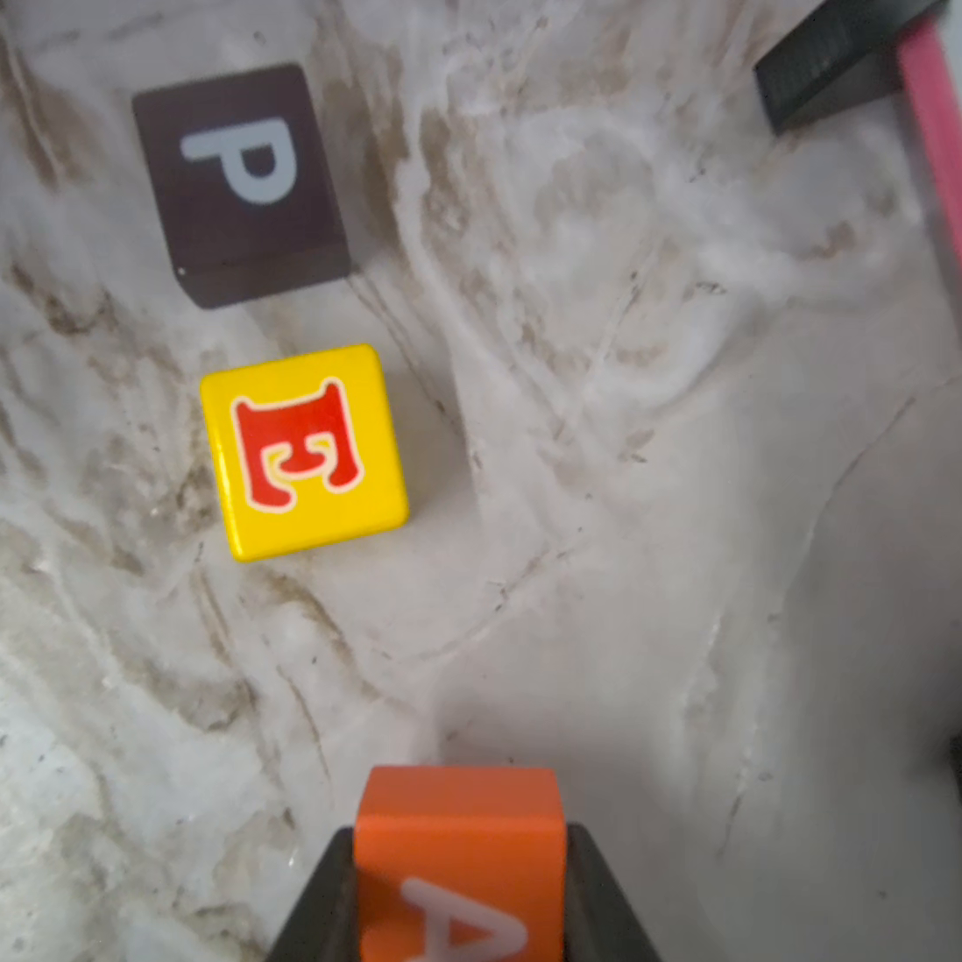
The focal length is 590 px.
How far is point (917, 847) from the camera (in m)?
0.12
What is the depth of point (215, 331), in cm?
11.2
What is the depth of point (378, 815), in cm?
8.1
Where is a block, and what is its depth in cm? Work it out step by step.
Location: (230, 137)
Opposite edges: (157, 206), (326, 164)
Span in pixels = sqrt((326 - 157)^2 + (206 - 164)^2) = 174 px
Physical span: about 2.9 cm
Depth = focal length * physical span / span in pixels = 590 * 2.9 / 174 = 9.8 cm
